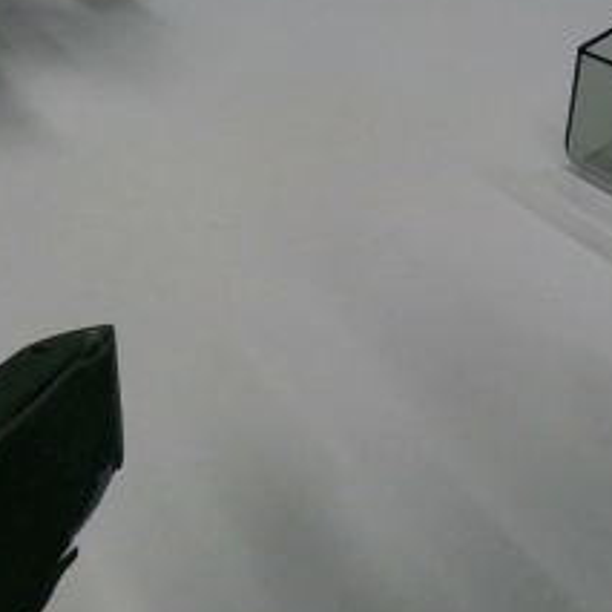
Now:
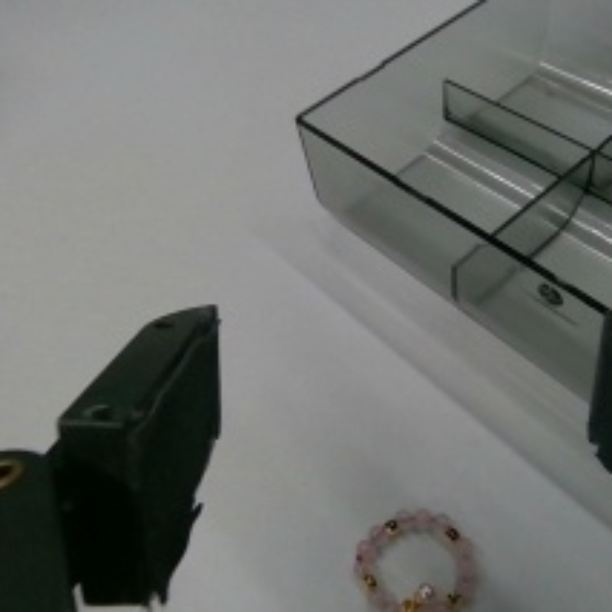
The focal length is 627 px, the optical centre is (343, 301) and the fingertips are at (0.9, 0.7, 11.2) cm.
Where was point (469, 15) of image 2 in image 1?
out of view
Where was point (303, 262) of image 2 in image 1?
[541, 209]
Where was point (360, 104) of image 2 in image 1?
out of view
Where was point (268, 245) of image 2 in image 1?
[499, 192]
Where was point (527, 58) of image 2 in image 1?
out of view
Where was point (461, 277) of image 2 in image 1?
out of view
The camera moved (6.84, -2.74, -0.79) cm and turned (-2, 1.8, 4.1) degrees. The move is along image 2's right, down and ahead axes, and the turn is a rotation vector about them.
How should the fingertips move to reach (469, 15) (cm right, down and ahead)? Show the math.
In image 1: out of view, so can't triangulate
Estimated depth ≈ 20.5 cm
Right of the camera = (x − centre x) × depth / focal length = (469 − 343) × 20.5 / 627 = 4.1 cm
Down from the camera = (y − centre y) × depth / focal length = (15 − 301) × 20.5 / 627 = -9.4 cm
From the fingertips = (right, down, depth) − fingertips = (4.1, -9.4, 20.5) − (0.9, 0.7, 11.2) = (3.2, -10.1, 9.3) cm
Between the fingers? no
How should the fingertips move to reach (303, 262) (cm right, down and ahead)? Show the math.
In image 1: (541, 209)
Lens distortion: small
Without the rotation = (541, 209) rotated by (2, -1.8, -4.1) degrees = (513, 174)
Disparity in x = 513 − 303 = 210 px
Pixels from centre = 513 − 343 = 170 px
Depth = (focal length × move right − pixels from centre × move ahead) / disparity = (627 × 6.84 − 170 × (-0.79)) / 210 = (4288.68 − (-134.3)) / 210 = 4422.98 / 210 = 21.1 cm
Right of the camera = (x − centre x) × depth / focal length = (303 − 343) × 21.1 / 627 = -1.3 cm
Down from the camera = (y − centre y) × depth / focal length = (262 − 301) × 21.1 / 627 = -1.3 cm
From the fingertips = (right, down, depth) − fingertips = (-1.3, -1.3, 21.1) − (0.9, 0.7, 11.2) = (-2.2, -2.0, 9.9) cm
Between the fingers? no
